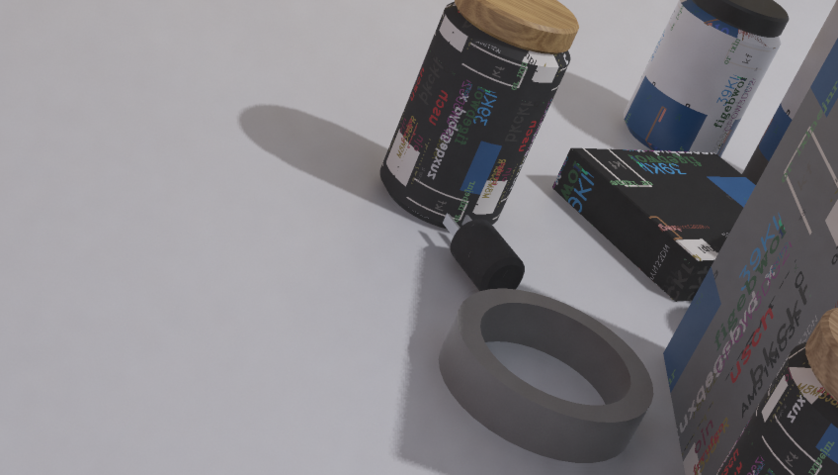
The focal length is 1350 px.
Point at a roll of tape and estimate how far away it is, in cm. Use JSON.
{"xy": [529, 406], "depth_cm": 58.6}
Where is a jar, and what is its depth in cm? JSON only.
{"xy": [477, 107], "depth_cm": 70.7}
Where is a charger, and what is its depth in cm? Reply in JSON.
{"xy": [484, 254], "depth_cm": 69.1}
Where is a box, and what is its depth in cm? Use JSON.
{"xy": [658, 208], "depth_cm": 80.4}
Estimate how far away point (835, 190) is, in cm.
57.1
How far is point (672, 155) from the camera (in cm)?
88.9
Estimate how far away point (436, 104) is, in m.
0.72
